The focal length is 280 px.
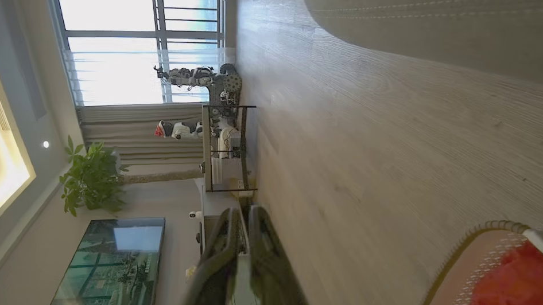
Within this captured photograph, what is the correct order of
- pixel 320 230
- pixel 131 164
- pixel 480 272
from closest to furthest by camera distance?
1. pixel 480 272
2. pixel 320 230
3. pixel 131 164

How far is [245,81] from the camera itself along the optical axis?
3000 millimetres

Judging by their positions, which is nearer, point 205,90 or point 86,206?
point 86,206

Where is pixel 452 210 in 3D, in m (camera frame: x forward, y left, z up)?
(0.590, -0.354, -0.116)

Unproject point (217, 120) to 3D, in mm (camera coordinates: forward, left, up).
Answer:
(3722, 711, 416)

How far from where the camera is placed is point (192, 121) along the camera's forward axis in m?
3.683

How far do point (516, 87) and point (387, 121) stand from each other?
1.059ft

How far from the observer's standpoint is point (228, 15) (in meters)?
3.565

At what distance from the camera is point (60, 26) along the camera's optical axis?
334.3 cm

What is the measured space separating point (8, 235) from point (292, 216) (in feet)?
10.533

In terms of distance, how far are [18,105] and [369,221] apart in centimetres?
396.5

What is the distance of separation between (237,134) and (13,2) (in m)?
2.967

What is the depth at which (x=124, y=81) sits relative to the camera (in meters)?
3.697

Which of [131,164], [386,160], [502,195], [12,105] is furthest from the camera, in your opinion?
[131,164]

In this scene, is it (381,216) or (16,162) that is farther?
(16,162)

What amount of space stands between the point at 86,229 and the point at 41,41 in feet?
7.784

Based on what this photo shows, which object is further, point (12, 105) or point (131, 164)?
point (131, 164)

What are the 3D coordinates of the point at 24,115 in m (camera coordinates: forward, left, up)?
(3.107, 2.957, 0.454)

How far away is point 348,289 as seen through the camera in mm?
1007

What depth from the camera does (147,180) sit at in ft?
10.070

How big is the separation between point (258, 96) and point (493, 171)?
2.035m

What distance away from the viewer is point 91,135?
368.5 centimetres

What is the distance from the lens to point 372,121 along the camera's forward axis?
847mm
